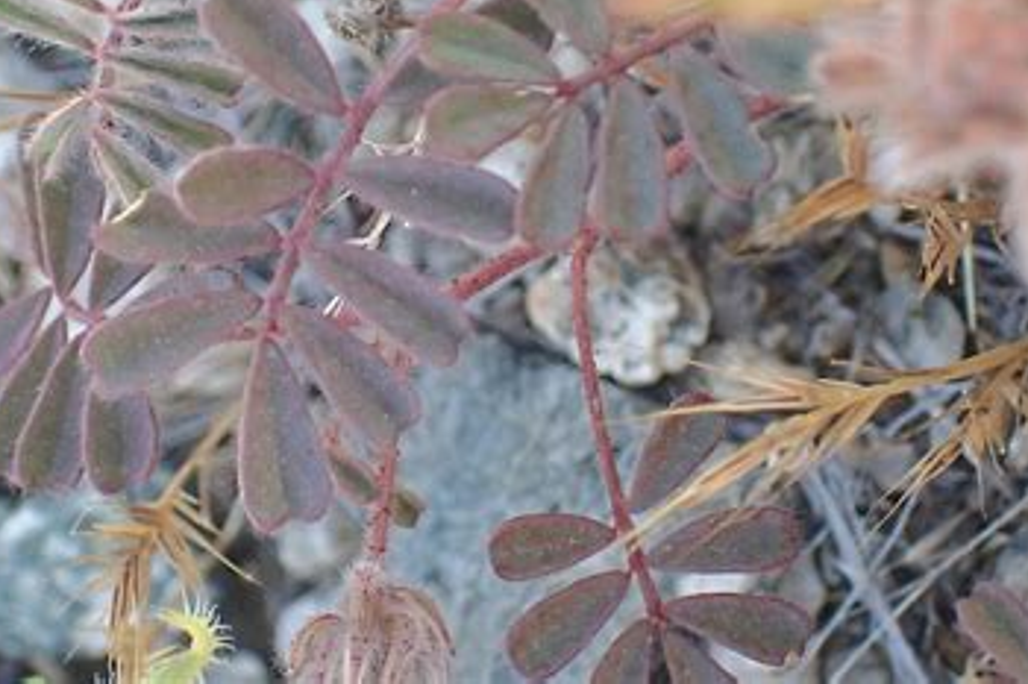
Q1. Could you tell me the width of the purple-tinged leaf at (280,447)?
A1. 0.5 cm.

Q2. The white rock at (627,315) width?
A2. 0.9 cm.

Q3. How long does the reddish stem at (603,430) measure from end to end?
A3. 2.4 cm.

